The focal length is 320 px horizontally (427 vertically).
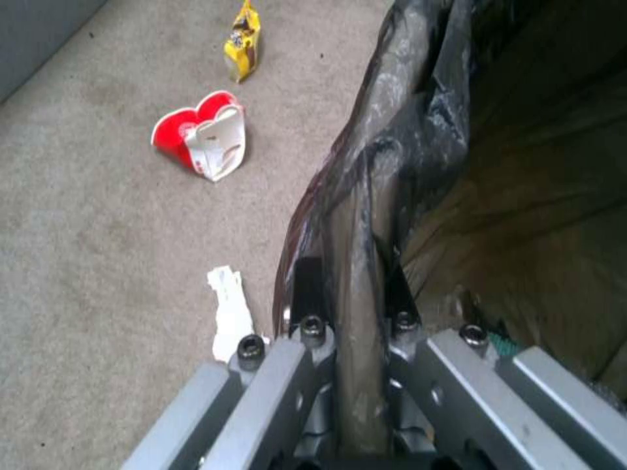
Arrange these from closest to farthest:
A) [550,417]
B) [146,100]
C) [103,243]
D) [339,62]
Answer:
1. [550,417]
2. [103,243]
3. [146,100]
4. [339,62]

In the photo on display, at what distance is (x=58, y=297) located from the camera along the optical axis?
37.1 centimetres

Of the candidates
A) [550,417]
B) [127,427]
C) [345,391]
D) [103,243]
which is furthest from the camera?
[103,243]

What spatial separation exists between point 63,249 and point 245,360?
423 millimetres

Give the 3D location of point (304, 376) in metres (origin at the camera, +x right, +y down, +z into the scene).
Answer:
(-0.002, 0.030, 0.090)

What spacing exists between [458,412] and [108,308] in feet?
1.337

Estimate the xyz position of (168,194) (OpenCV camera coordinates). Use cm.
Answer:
(-20.9, -4.5, 46.1)

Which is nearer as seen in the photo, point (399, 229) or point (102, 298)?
point (399, 229)

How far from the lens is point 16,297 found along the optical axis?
14.39 inches

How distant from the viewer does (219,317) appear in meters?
0.391

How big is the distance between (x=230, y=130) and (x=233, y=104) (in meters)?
0.040

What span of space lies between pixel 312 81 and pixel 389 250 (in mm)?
592

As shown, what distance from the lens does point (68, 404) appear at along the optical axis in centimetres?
32.6

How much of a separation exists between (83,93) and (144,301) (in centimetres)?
34.3

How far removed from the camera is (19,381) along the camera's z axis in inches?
12.98

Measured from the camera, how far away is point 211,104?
509 millimetres

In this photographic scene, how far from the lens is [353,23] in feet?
2.600

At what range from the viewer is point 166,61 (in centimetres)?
61.6

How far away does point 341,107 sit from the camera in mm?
618

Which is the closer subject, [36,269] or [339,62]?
[36,269]

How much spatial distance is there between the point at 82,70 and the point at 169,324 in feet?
1.422

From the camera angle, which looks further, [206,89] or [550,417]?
[206,89]

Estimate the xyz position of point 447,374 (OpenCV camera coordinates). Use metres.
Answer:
(0.035, 0.027, 0.082)
